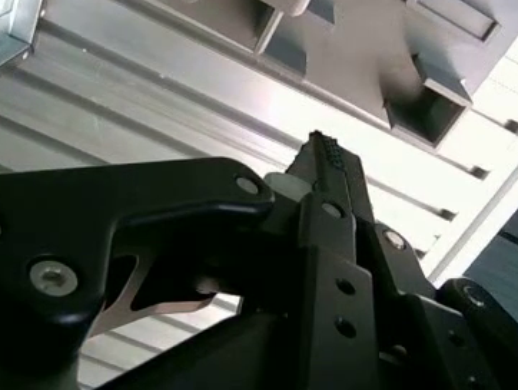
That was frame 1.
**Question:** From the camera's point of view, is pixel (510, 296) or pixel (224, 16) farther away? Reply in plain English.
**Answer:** Probably pixel (510, 296).

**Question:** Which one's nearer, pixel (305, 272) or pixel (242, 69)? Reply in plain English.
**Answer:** Pixel (305, 272) is nearer the lens.

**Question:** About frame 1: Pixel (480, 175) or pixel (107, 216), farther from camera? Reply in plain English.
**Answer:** That's pixel (480, 175).

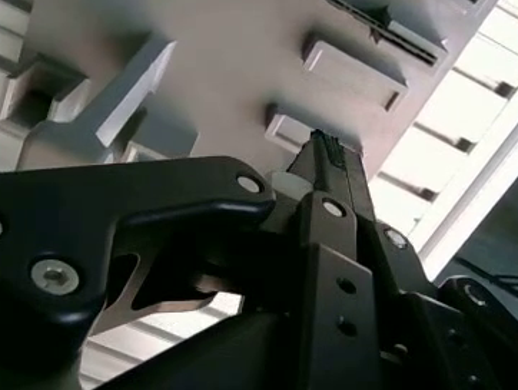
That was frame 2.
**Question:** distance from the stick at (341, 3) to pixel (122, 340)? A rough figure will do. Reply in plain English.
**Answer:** I get 30 cm.

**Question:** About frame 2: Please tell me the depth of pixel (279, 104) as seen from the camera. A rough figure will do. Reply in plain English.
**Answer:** I'd estimate 33 cm.

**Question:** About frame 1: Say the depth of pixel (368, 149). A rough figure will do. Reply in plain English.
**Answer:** That's 39 cm.

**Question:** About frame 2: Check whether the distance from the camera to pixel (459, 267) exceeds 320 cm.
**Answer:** no

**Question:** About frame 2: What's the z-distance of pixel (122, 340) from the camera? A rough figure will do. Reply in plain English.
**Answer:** I'd say 45 cm.

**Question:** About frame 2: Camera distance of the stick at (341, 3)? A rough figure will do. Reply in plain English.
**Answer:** 29 cm from the camera.

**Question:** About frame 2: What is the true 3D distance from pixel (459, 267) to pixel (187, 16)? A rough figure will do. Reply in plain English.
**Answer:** Around 124 cm.

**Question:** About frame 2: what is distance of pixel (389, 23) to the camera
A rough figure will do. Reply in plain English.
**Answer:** I'd estimate 28 cm.

